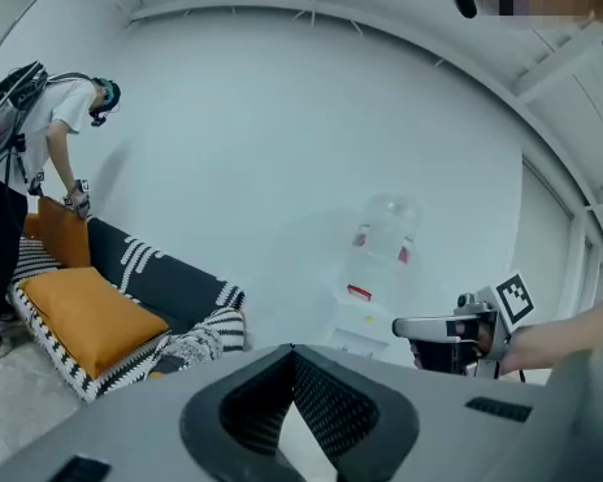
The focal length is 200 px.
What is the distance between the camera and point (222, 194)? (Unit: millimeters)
Around 1069 millimeters.
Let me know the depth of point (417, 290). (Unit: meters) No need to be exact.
Around 1.03 meters.
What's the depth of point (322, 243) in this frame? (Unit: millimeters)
Around 1045 millimeters.
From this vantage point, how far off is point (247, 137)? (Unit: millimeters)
Around 1091 millimeters.
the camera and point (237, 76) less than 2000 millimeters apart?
Yep.
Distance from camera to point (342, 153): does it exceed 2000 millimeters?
Nope.
